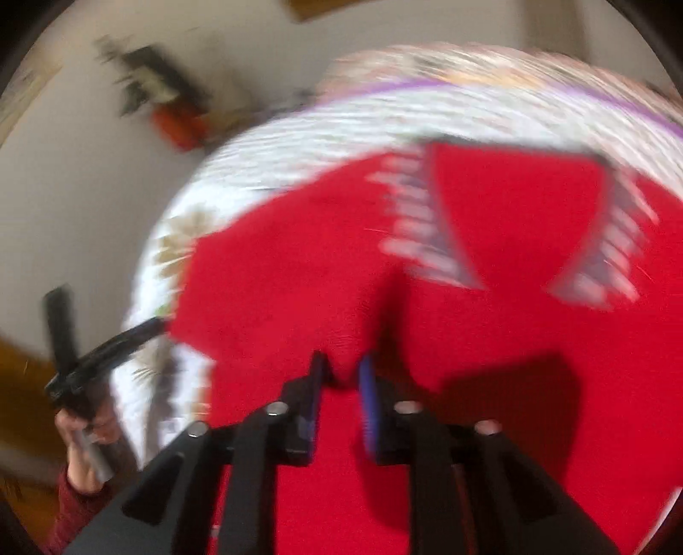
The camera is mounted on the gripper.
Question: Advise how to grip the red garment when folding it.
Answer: Pinch the fabric edge gently and lift slowly.

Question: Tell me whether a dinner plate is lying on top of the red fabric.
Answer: No, there is no dinner plate on the red fabric.

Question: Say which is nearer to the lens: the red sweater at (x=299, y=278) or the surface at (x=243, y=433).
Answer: The surface at (x=243, y=433)

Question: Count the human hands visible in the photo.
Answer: There is one human hand visible.

